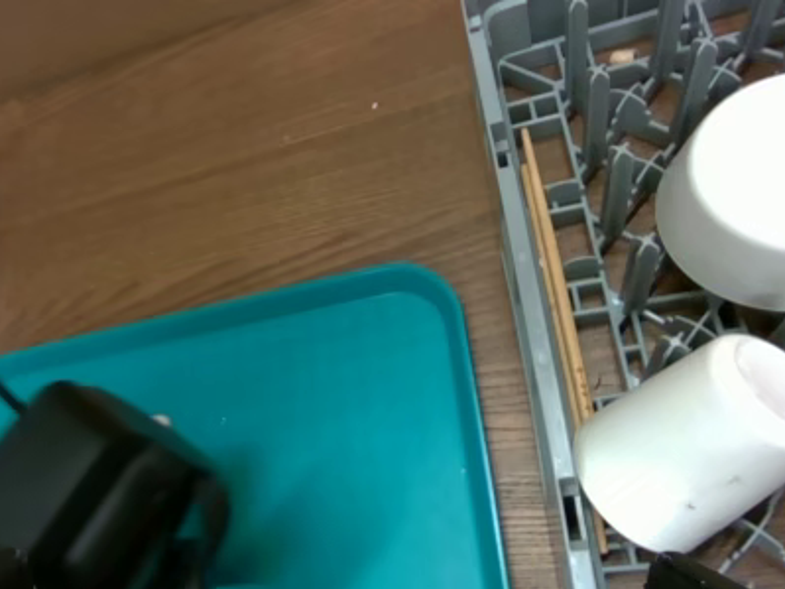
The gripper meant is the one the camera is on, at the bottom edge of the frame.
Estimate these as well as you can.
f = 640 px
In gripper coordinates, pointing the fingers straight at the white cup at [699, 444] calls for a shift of 143 mm right and 66 mm down.
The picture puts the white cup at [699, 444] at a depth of 251 mm.
